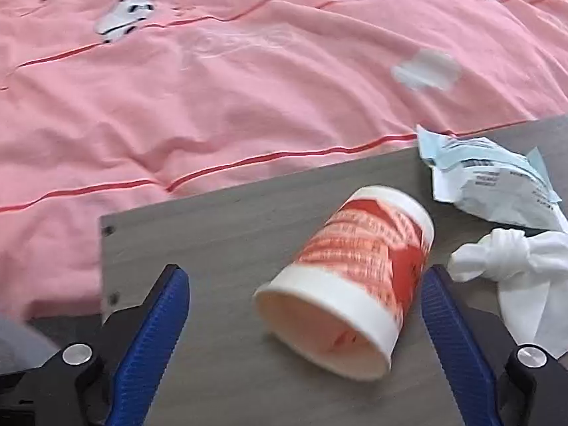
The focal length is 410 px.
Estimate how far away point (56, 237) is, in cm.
33.4
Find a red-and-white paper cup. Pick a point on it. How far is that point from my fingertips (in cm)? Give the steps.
Where the fingertips would meet: pixel (304, 285), depth ≈ 13.1 cm
Red-and-white paper cup: pixel (337, 305), depth ≈ 15.2 cm
Forward = object depth - fingertip depth = 15.2 - 13.1 = 2.1 cm
Right of the fingertips ≈ 1.3 cm
Down from the fingertips ≈ 1.4 cm
Total distance = √(forward² + right² + down²) = √(2.1² + 1.3² + 1.4²) = 2.8 cm
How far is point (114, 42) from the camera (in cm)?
47.4
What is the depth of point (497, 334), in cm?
8.2
